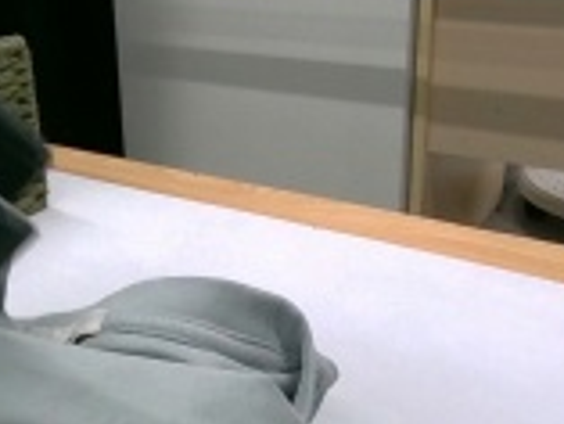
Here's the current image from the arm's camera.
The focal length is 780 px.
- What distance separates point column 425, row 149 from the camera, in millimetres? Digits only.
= 1575
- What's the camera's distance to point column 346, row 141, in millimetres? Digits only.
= 1610
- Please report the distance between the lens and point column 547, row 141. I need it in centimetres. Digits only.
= 145.9
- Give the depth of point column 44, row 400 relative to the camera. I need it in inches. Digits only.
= 7.5
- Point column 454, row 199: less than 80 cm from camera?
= no
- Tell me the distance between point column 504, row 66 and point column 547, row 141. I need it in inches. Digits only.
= 6.2
